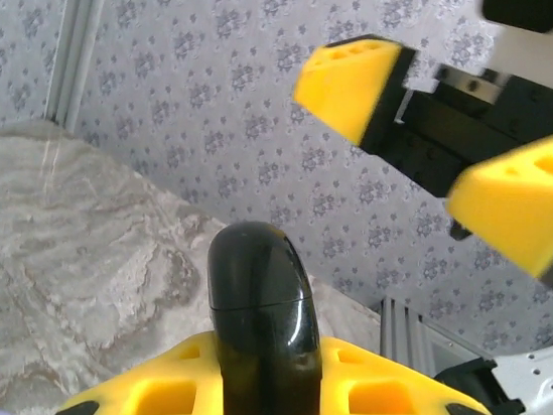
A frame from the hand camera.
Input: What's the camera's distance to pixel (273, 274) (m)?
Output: 0.076 m
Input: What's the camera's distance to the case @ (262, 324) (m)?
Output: 0.071 m
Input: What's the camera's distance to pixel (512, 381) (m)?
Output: 0.395 m
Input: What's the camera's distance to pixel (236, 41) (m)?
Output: 0.658 m
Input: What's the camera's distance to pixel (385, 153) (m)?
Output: 0.244 m
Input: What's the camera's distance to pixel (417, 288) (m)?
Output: 0.740 m
